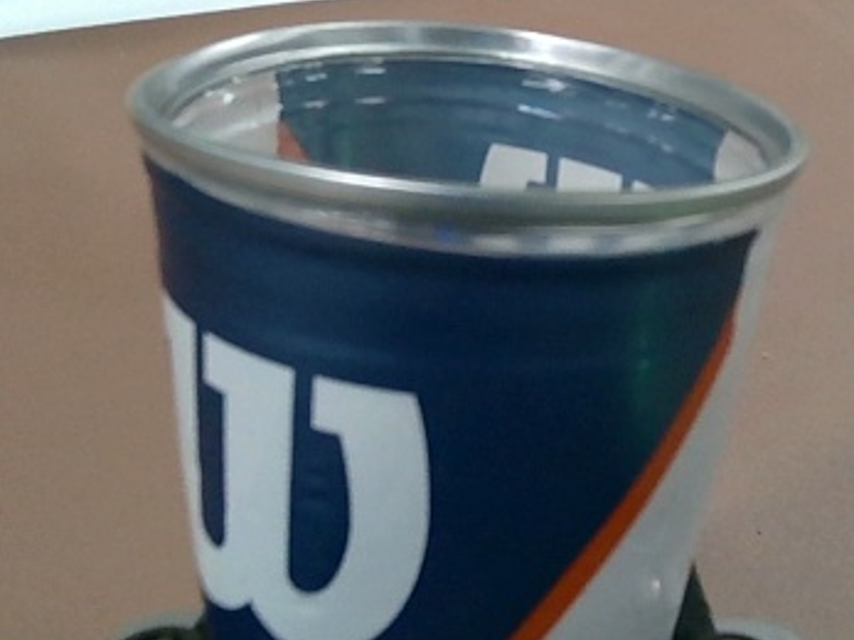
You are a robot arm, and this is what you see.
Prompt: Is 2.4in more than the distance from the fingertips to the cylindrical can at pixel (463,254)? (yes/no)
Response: No

